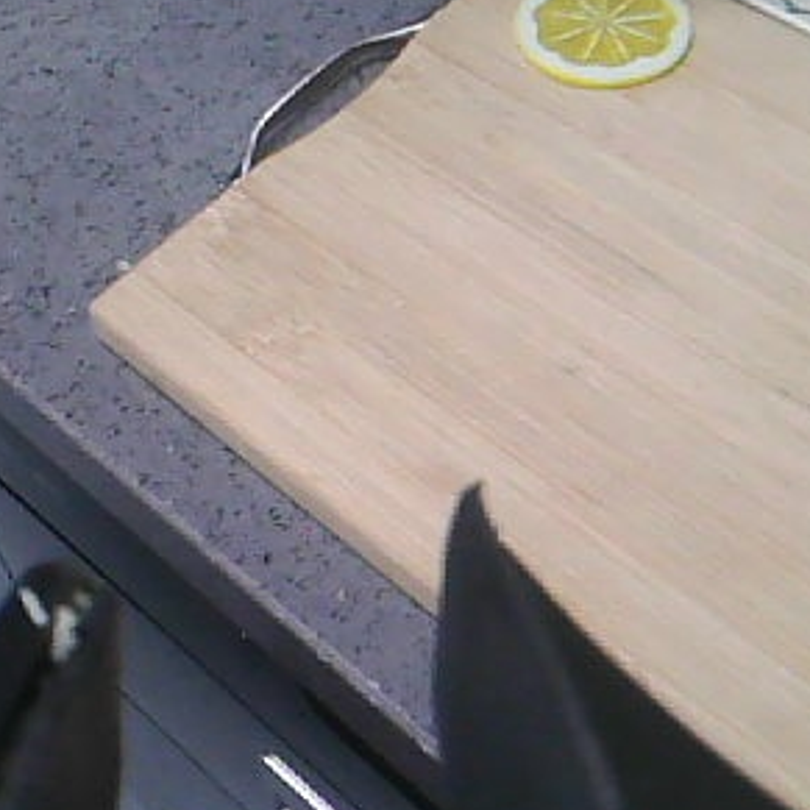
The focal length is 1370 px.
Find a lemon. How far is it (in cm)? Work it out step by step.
Position in the image: (599, 26)
Endpoints: (516, 27), (691, 27)
Size in pixels = 691 − 516 = 175 px
Actual size ≈ 5.8 cm
Depth = focal length × actual size ÷ size in pixels = 1370 × 5.8 ÷ 175 = 45.4 cm
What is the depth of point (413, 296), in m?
0.409
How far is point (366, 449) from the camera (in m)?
0.380
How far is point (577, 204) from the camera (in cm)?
42.5
